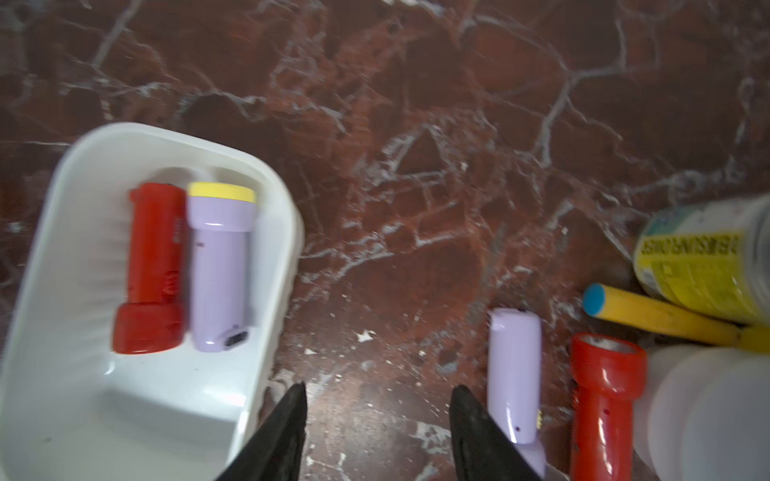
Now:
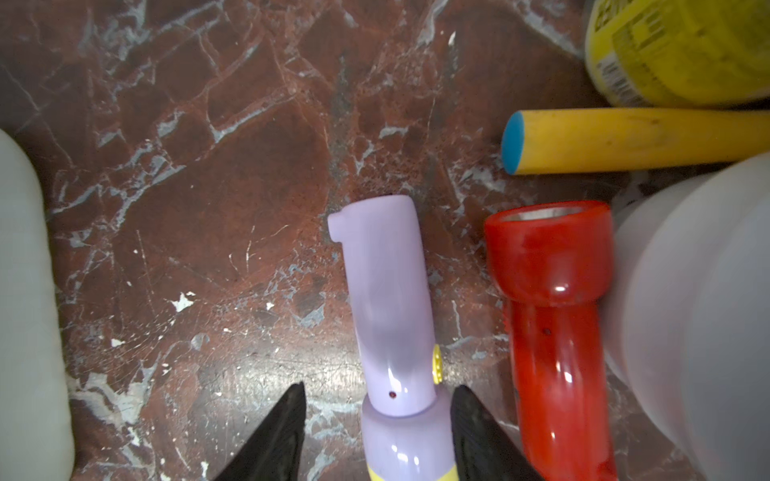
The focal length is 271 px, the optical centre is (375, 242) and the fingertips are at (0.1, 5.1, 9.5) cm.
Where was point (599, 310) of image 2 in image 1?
[632, 406]
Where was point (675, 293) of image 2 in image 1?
[681, 407]
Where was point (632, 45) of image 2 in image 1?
[662, 273]
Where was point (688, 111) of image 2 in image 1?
[685, 312]
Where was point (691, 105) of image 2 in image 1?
[686, 308]
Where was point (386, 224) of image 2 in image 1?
[526, 330]
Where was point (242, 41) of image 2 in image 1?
[448, 197]
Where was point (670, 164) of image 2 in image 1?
[675, 336]
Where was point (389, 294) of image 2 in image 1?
[521, 371]
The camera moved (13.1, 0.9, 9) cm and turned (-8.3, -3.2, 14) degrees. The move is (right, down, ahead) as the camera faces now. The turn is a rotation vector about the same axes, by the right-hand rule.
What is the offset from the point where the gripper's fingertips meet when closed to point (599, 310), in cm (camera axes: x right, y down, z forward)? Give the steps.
Match in image 1: (632, 406)
Lens distortion: small
Without the rotation = (632, 406) rotated by (8.3, 3.2, -14) degrees = (674, 298)
Parallax in x = 674 − 599 = 75 px
Pixels from centre = 674 − 375 = 299 px
Depth = (focal length × move right − pixels from centre × move ahead) ÷ parallax = (271 × 13.1 − 299 × 9) ÷ 75 = (3550.1 − 2691) ÷ 75 = 859.1 ÷ 75 = 11.5 cm
Right of the camera ≈ 9.5 cm
Down from the camera ≈ 2.7 cm
From the fingertips = (right, down, depth) − fingertips = (9.5, 2.7, 11.5) − (0.1, 5.1, 9.5) = (9.4, -2.4, 2.0) cm
Would closing now pinch that exact spot? no
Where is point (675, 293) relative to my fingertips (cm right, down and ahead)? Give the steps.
Match in image 1: (681, 407)
Lens distortion: small
Without the rotation = (681, 407) rotated by (8.3, 3.2, -14) degrees = (726, 288)
Parallax in x = 726 − 675 = 51 px
Pixels from centre = 726 − 375 = 351 px
Depth = (focal length × move right − pixels from centre × move ahead) ÷ parallax = (271 × 13.1 − 351 × 9) ÷ 51 = (3550.1 − 3159) ÷ 51 = 391.1 ÷ 51 = 7.7 cm
Right of the camera = (x − centre x) × depth ÷ focal length = (675 − 375) × 7.7 ÷ 271 = 8.5 cm
Down from the camera = (y − centre y) × depth ÷ focal length = (293 − 242) × 7.7 ÷ 271 = 1.4 cm
From the fingertips = (right, down, depth) − fingertips = (8.5, 1.4, 7.7) − (0.1, 5.1, 9.5) = (8.4, -3.7, -1.8) cm
Would closing now pinch that exact spot? no
